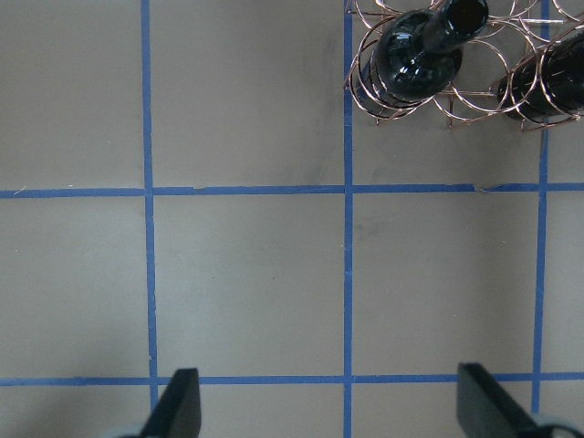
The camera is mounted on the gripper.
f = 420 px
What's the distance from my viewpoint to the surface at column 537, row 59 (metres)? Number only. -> 0.399
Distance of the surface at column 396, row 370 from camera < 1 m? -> Yes
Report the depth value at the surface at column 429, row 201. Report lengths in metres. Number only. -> 0.516
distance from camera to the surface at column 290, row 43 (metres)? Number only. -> 0.503
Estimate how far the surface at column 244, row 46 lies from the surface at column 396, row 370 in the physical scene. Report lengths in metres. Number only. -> 0.440
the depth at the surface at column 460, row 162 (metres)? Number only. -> 0.512
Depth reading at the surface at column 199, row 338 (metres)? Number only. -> 0.529
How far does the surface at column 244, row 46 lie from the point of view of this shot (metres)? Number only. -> 0.504
